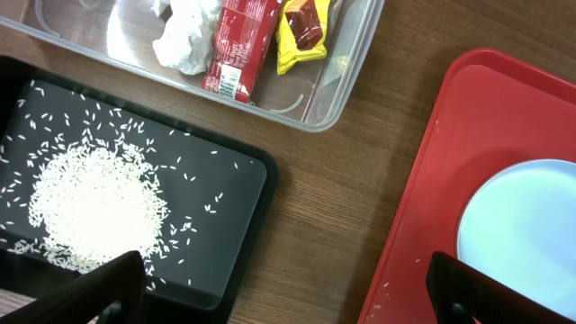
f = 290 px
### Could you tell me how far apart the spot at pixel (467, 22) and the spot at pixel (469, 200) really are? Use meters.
0.198 m

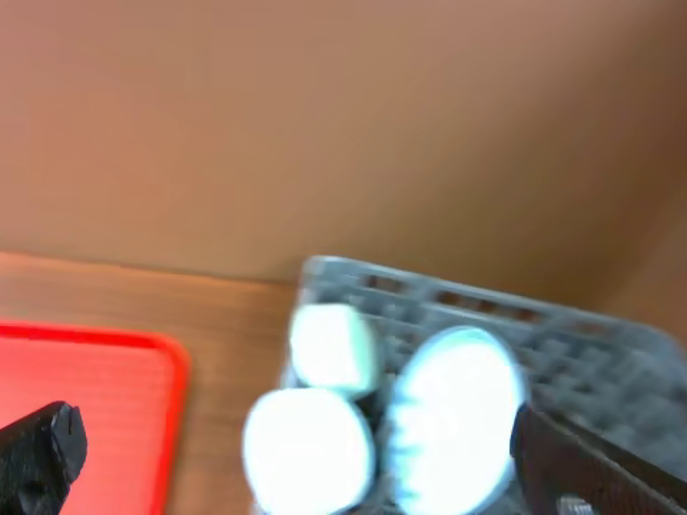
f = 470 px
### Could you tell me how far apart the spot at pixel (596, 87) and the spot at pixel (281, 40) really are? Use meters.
0.344 m

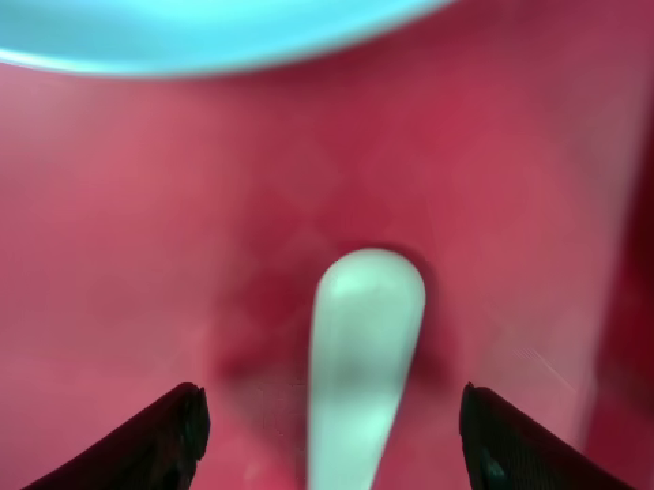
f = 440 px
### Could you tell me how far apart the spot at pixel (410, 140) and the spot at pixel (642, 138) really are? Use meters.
0.044 m

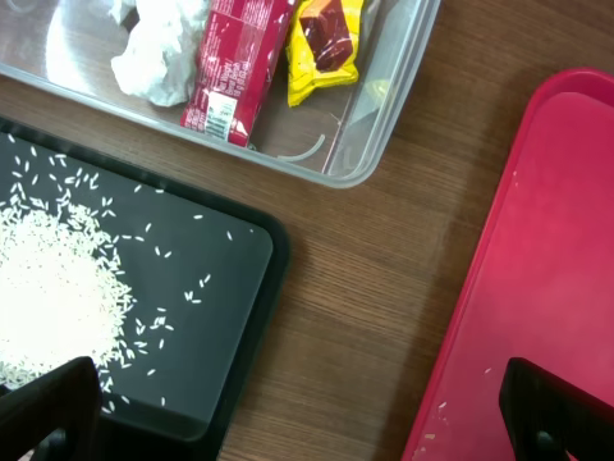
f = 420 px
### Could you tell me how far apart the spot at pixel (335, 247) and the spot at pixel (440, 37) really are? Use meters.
0.178 m

